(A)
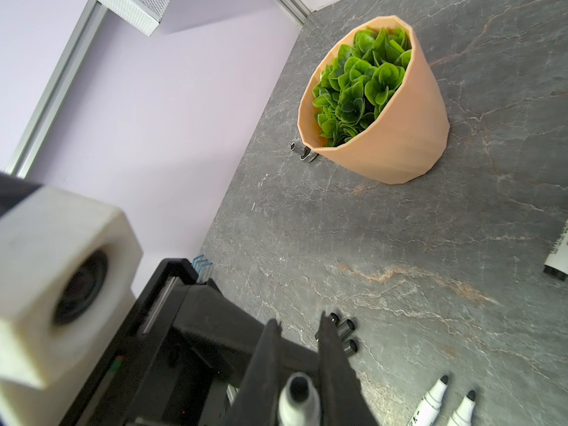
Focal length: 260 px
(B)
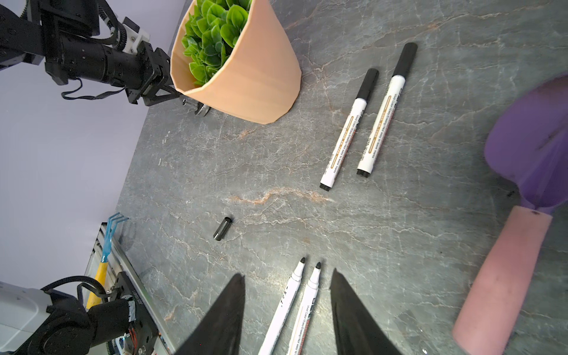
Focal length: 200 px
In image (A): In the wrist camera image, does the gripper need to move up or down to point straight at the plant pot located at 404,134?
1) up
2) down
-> 1) up
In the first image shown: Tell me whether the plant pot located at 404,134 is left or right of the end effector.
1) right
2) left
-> 1) right
